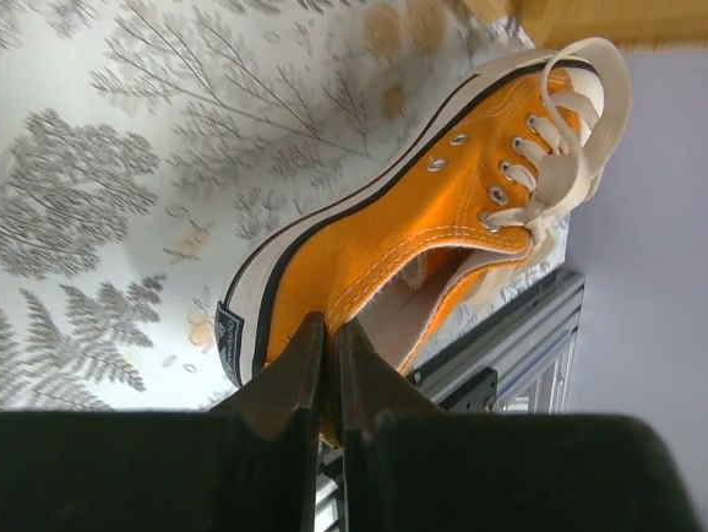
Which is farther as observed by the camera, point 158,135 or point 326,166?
point 326,166

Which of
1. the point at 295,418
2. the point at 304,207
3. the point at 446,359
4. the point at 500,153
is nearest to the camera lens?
the point at 295,418

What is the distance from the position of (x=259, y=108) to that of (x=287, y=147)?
2.4cm

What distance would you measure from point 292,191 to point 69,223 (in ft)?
0.34

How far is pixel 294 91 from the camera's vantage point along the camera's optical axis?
0.750 feet

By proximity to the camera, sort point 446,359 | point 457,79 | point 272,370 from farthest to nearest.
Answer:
1. point 446,359
2. point 457,79
3. point 272,370

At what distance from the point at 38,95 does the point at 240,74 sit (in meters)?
0.08

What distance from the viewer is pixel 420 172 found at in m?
0.18

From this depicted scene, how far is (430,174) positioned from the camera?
17.5 cm

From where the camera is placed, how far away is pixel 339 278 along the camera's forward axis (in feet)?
0.45

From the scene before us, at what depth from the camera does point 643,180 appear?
1.633 feet

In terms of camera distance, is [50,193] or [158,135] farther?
[158,135]

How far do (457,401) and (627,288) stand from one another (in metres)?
0.28

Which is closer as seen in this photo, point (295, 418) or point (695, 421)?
point (295, 418)

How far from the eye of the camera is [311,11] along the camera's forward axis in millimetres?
224

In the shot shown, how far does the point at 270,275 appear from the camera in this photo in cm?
14.2

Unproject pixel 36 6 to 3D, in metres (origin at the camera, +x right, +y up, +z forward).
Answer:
(-0.104, 0.085, 0.151)

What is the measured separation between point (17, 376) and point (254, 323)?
0.11m

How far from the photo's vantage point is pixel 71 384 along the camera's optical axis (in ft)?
0.62

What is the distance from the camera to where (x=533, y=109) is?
205mm

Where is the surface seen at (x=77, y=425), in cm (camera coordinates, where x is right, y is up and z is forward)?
(-2.0, -1.1, 3.3)

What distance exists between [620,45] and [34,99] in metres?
0.28

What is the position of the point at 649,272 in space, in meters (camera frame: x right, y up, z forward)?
(0.327, -0.007, 0.530)
